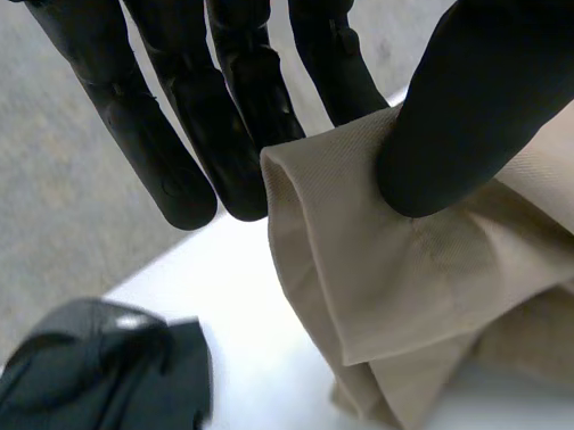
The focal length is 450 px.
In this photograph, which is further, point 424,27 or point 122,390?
point 424,27

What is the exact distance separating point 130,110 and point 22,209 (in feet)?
1.766

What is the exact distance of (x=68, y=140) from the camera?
0.576 meters

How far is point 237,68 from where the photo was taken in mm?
140

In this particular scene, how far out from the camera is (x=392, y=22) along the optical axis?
0.715 metres

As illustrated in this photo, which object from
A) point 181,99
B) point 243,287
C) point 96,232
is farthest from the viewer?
point 96,232

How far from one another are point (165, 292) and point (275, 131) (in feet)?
1.424

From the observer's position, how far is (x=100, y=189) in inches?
23.74

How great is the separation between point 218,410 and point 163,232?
0.370 meters

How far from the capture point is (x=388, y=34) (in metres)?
0.717

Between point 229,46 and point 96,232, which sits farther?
point 96,232

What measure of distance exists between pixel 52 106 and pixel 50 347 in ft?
1.091

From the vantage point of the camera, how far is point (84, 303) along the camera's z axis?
413mm

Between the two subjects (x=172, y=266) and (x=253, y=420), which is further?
(x=172, y=266)

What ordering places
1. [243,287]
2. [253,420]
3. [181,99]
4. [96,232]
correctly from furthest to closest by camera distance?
1. [96,232]
2. [243,287]
3. [253,420]
4. [181,99]

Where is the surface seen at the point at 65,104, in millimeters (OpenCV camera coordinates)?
(-275, -138, 565)

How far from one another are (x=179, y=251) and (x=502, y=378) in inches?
18.26

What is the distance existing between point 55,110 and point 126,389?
38.2cm

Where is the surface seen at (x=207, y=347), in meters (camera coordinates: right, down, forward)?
(-0.066, 0.111, 0.373)

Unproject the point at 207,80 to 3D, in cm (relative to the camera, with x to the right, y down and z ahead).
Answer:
(-2.3, -3.9, 13.0)

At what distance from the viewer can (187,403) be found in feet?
1.029

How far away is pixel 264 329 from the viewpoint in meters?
0.378

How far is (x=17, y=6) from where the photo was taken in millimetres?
525
